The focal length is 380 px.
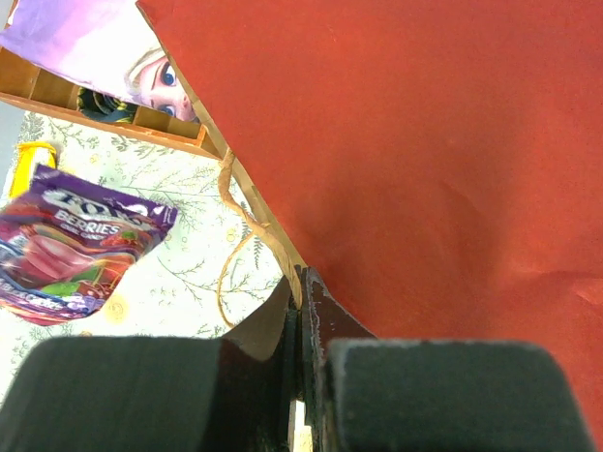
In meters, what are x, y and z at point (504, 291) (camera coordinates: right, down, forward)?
(0.086, 0.028, 0.159)

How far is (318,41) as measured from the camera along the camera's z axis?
0.200m

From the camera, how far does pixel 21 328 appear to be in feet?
1.535

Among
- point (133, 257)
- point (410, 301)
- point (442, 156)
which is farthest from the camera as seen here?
point (133, 257)

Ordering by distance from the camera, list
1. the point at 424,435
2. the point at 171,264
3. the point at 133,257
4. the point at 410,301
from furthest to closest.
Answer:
the point at 171,264 → the point at 133,257 → the point at 410,301 → the point at 424,435

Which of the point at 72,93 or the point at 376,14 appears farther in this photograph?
the point at 72,93

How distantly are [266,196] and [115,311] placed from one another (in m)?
0.327

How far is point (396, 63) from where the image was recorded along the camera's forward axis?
0.636ft

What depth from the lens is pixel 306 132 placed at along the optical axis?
0.187 m

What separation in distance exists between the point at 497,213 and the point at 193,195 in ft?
1.032

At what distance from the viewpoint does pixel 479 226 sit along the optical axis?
0.557 ft

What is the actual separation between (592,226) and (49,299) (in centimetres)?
32.7

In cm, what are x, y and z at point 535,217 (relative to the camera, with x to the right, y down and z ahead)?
(10.4, -0.4, 16.6)

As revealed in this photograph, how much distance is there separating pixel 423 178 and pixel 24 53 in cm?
45.0

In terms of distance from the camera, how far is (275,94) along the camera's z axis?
0.194 m

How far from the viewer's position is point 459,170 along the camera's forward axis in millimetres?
178

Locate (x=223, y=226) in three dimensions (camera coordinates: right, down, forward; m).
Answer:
(-0.080, 0.000, 0.390)

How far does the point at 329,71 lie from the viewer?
19.5 cm

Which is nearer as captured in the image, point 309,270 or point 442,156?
point 309,270

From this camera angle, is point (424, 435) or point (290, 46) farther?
point (290, 46)

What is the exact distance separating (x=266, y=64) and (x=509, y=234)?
0.477ft

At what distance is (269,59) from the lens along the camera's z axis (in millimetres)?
199

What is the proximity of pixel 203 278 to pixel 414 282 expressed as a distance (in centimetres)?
27.3
